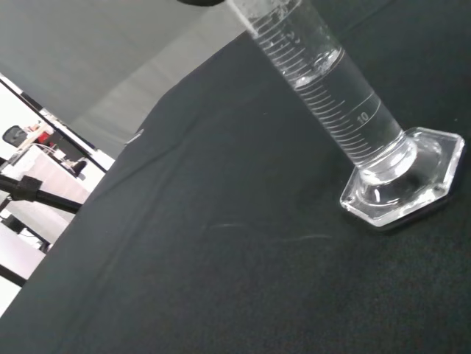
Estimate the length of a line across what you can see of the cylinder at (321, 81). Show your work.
Physical size ~ 2.6 cm
Endpoints: (300, 98), (351, 60)
Size in the image = sqrt((351 - 300)**2 + (98 - 60)**2) = 64 px
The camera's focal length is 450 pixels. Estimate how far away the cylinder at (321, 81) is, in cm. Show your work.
Depth = focal length * physical size / size in the image = 450 * 2.6 / 64 = 18.3 cm
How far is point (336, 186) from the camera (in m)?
0.255
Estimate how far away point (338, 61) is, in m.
0.185
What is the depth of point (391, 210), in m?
0.203
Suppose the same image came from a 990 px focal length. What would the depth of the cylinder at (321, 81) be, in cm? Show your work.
Depth = focal length * physical size / size in the image = 990 * 2.6 / 64 = 40.2 cm
